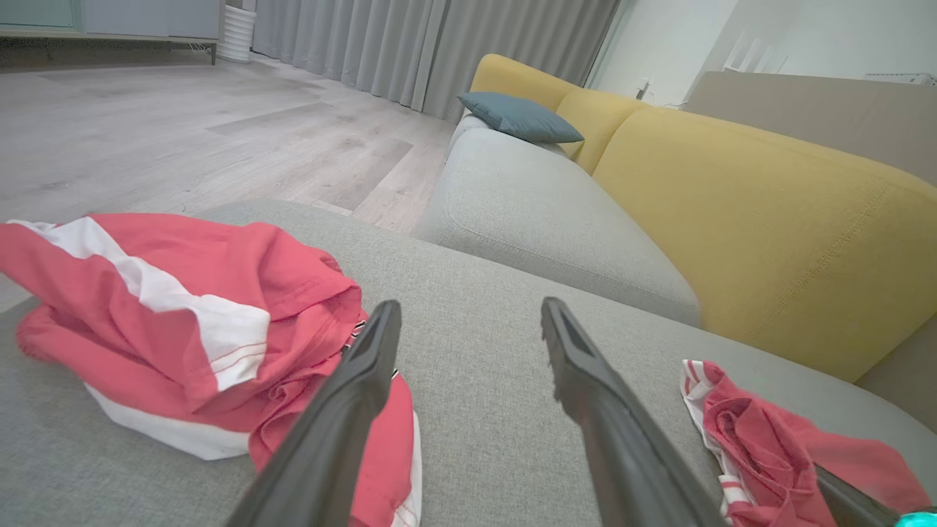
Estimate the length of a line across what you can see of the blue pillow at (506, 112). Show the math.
True span: about 65.5 cm
Endpoints: (457, 96), (584, 139)
Apparent span = sqrt((584 - 457)^2 + (139 - 96)^2) = 134 px
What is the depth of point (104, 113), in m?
1.238
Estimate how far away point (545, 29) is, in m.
3.123
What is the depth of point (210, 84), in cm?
193.3
